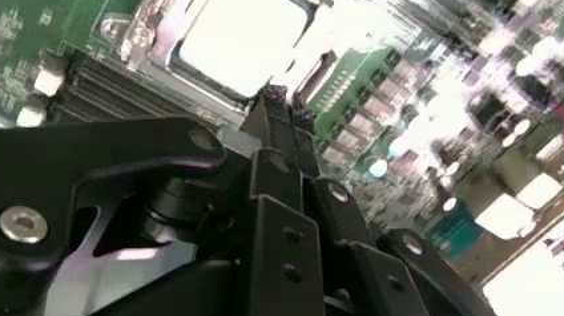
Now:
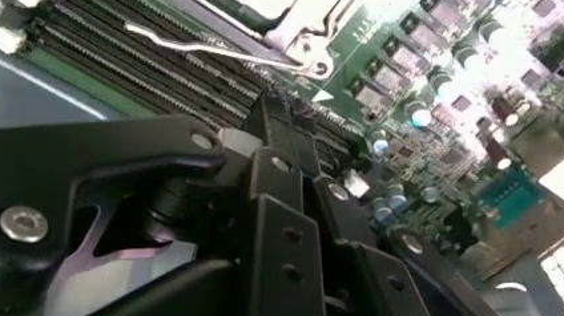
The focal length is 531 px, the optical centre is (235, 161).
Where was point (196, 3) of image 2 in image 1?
[186, 85]
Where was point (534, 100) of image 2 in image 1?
[470, 151]
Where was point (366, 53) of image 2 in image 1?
[328, 120]
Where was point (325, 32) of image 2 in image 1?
hidden
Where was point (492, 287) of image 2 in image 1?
hidden
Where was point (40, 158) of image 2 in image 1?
on the gripper
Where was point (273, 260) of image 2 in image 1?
on the gripper
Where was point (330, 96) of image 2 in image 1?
hidden
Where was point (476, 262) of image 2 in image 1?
hidden
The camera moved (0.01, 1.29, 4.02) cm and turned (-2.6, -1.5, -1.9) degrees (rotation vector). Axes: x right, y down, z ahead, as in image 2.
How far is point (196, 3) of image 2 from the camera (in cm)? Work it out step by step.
Match in image 1: (186, 85)
Lens distortion: small
Without the rotation = (186, 85) rotated by (2.6, 1.5, 1.9) degrees = (203, 59)
Disparity in y = 59 - 3 = 56 px
Pixels from centre = 59 - 161 = -102 px
Depth = (focal length * move down - pixels from centre * move ahead) / disparity = (531 * 1.29 - (-102) * 4.02) / 56 = (684.99 - (-410.04)) / 56 = 1095.03 / 56 = 19.6 cm
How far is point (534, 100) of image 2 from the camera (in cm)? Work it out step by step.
Match in image 1: (470, 151)
Lens distortion: small
Without the rotation = (470, 151) rotated by (2.6, 1.5, 1.9) degrees = (488, 135)
Disparity in x = 488 - 534 = -46 px
Pixels from centre = 488 - 235 = 253 px
Depth = (focal length * move right - pixels from centre * move ahead) / disparity = (531 * 0.01 - 253 * 4.02) / (-46) = (5.31 - 1017.06) / (-46) = -1011.75 / (-46) = 22.0 cm
